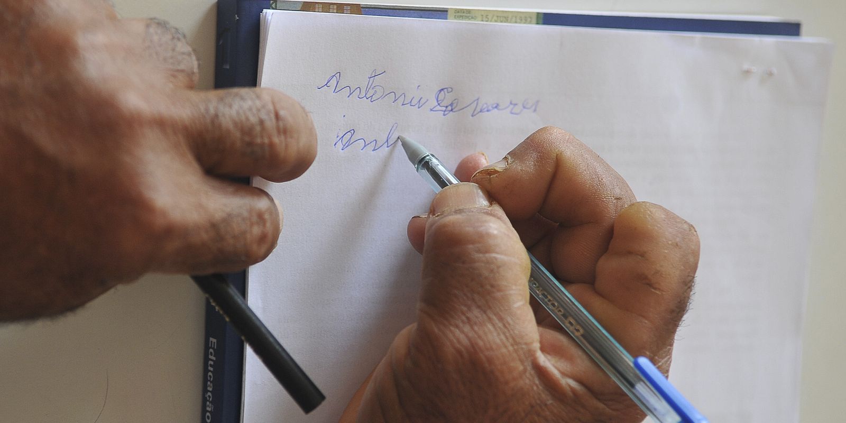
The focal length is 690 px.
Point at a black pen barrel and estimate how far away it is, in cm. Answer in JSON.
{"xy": [260, 340], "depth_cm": 23.6}
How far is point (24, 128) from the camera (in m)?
0.194
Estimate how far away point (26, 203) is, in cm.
19.8
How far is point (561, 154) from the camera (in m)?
0.288
